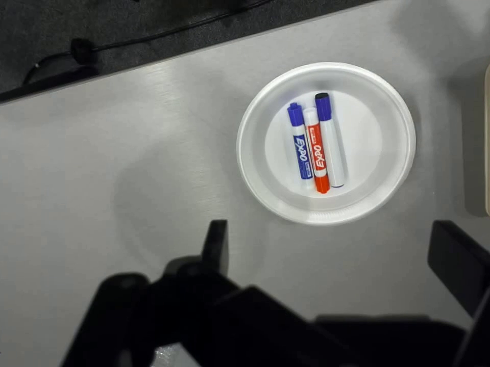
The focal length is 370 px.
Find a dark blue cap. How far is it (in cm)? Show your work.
Position in the image: (322, 100)
Edges: (321, 92), (326, 120)
Span in the image = sqrt((326 - 321)**2 + (120 - 92)**2) = 28 px
Actual span ~ 3.4 cm
Depth = focal length * actual span / span in the image = 370 * 3.4 / 28 = 44.9 cm
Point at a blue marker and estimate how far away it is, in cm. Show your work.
Position in the image: (295, 111)
Edges: (293, 102), (308, 182)
Span in the image = sqrt((308 - 293)**2 + (182 - 102)**2) = 81 px
Actual span ~ 10.9 cm
Depth = focal length * actual span / span in the image = 370 * 10.9 / 81 = 49.8 cm
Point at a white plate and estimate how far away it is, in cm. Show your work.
Position in the image: (372, 116)
Edges: (237, 143), (415, 143)
Span in the image = 415 - 237 = 178 px
Actual span ~ 22.2 cm
Depth = focal length * actual span / span in the image = 370 * 22.2 / 178 = 46.1 cm
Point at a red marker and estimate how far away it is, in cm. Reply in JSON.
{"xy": [313, 129], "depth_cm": 47.0}
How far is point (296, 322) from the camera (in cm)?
8.7
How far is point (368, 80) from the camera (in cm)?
43.2
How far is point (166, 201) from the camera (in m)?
0.565
